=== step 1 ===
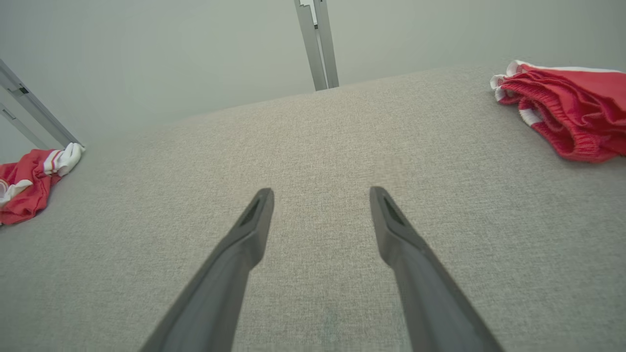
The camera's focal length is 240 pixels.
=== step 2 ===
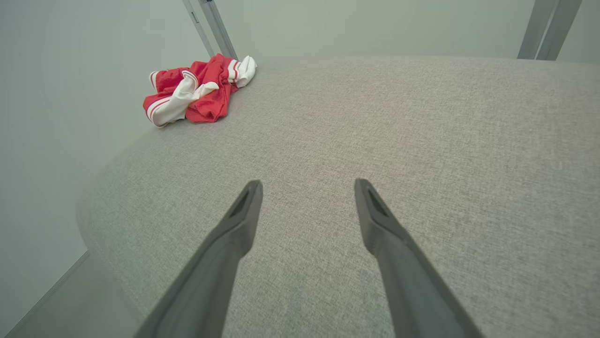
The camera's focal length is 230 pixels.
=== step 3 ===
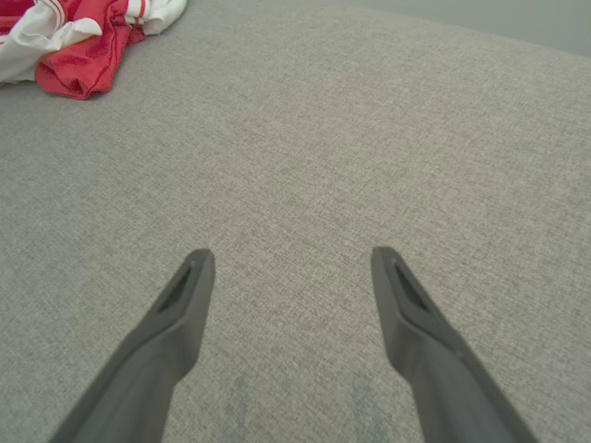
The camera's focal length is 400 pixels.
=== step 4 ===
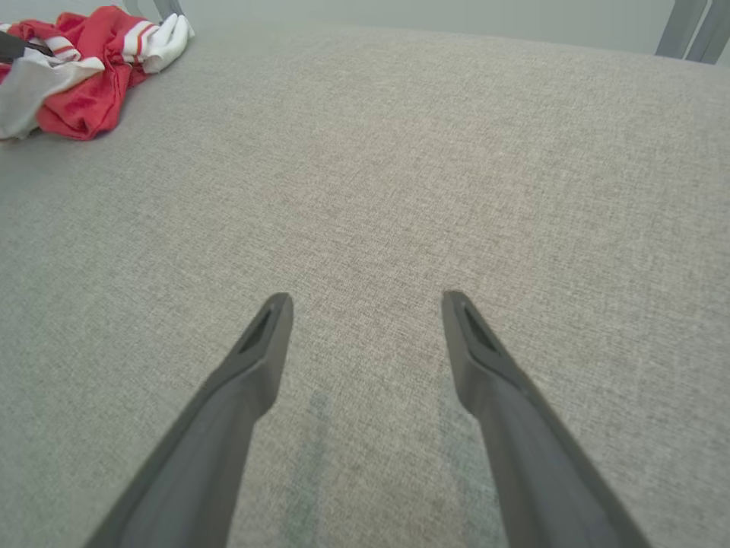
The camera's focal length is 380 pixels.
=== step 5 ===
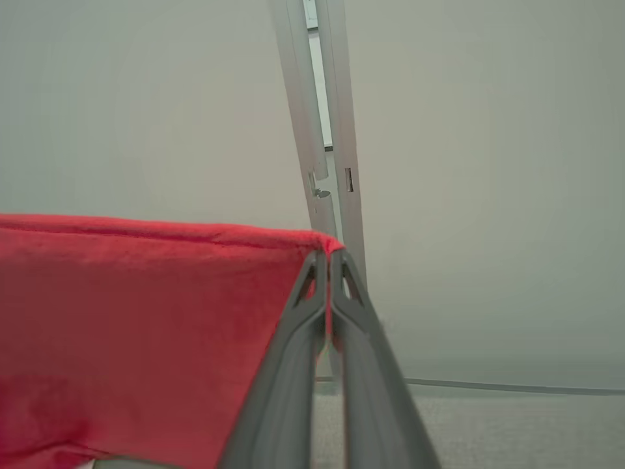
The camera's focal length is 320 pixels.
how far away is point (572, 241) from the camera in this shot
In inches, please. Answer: 17.3
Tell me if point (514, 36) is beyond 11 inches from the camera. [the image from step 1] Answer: yep
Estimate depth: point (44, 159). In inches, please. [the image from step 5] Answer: 19.6
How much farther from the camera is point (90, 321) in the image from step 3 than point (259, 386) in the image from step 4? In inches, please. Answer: 4.4
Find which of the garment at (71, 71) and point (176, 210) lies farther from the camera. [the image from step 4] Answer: garment at (71, 71)
